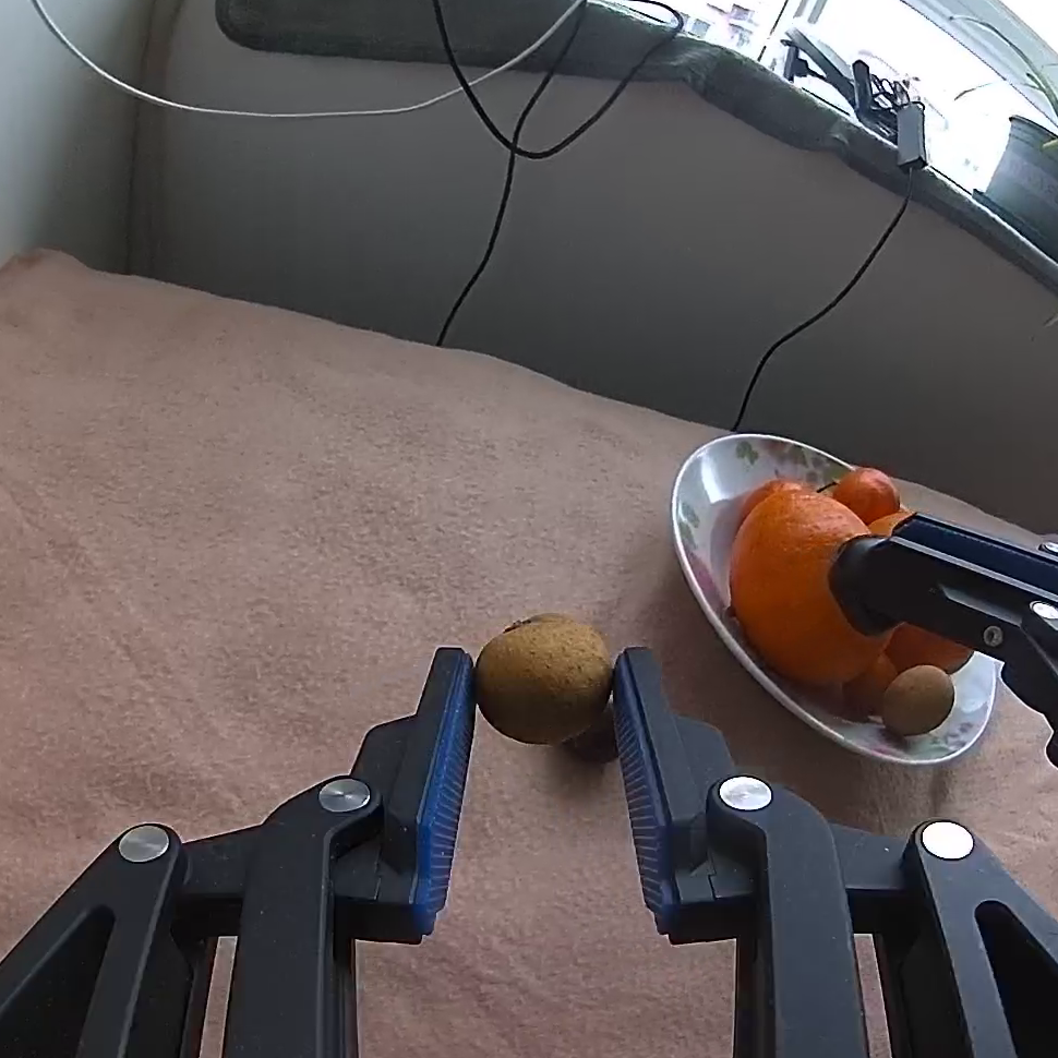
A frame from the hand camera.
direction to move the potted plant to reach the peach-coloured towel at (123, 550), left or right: left
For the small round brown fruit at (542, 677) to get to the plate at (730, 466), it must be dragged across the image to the right.
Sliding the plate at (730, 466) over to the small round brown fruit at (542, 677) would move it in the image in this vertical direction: down.
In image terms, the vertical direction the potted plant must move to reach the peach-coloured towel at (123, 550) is down.
